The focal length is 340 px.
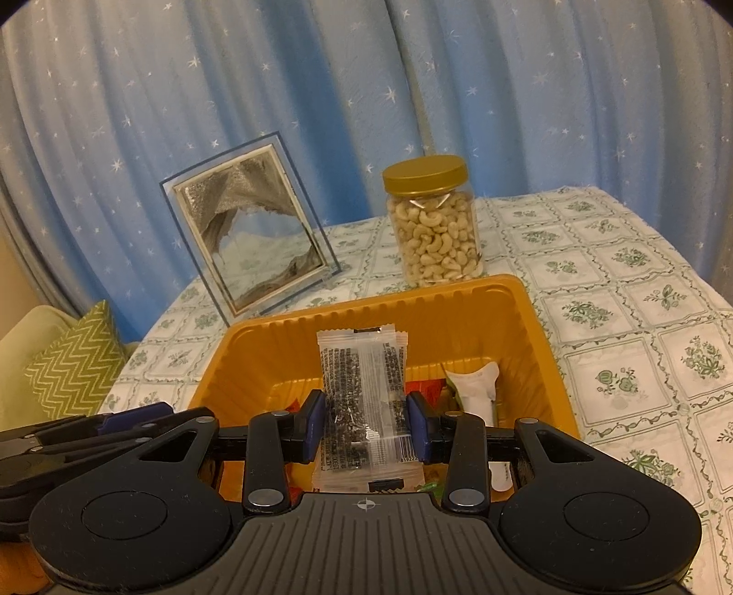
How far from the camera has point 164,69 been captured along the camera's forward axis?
0.49 meters

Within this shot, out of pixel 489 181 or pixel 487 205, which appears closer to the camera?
pixel 487 205

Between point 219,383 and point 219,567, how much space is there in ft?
0.86

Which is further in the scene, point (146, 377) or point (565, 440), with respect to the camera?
point (146, 377)

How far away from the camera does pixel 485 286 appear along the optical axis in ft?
0.86

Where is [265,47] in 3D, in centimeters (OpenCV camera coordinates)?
(-19.3, -51.6, 48.5)

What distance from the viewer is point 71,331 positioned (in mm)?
731

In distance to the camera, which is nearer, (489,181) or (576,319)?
(576,319)

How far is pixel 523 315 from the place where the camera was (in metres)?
0.23

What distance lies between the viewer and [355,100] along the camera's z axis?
508 mm

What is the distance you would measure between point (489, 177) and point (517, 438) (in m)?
0.65

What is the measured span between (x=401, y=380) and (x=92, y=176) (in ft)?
3.62

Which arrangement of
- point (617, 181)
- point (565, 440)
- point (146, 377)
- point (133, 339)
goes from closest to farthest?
point (565, 440) < point (146, 377) < point (617, 181) < point (133, 339)

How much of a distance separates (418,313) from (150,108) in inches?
30.00

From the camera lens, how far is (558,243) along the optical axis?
1.309ft

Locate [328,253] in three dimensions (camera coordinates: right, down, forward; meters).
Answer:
(-0.052, -0.087, 0.467)

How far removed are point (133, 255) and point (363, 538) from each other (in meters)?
1.11

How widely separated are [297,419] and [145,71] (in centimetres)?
84.0

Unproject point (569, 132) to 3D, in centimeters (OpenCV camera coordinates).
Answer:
(38.1, -34.6, 48.9)

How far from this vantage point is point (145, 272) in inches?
34.41

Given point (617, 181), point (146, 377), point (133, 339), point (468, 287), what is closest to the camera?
point (468, 287)

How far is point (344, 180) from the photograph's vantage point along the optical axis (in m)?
0.66

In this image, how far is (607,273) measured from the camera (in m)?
0.32
